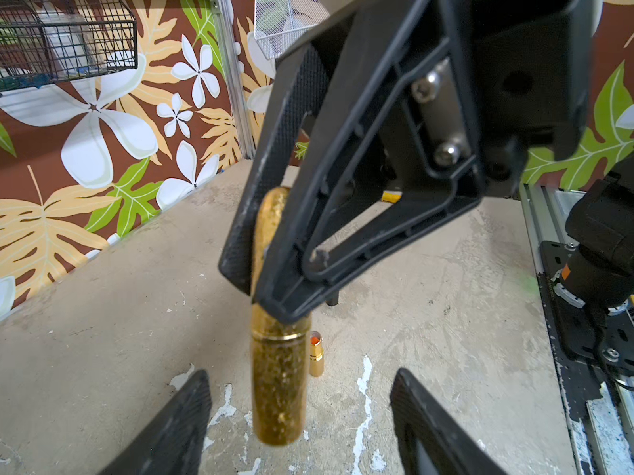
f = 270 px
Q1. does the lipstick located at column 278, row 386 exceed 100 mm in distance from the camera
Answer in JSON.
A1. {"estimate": false}

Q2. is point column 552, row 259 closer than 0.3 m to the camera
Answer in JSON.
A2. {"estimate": false}

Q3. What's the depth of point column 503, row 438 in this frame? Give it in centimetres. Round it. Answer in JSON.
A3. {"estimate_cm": 26}

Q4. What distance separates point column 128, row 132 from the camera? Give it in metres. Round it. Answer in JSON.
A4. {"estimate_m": 0.53}

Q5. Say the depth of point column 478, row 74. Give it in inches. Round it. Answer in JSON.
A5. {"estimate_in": 3}

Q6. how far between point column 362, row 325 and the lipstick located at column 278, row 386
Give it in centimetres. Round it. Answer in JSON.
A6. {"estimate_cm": 29}

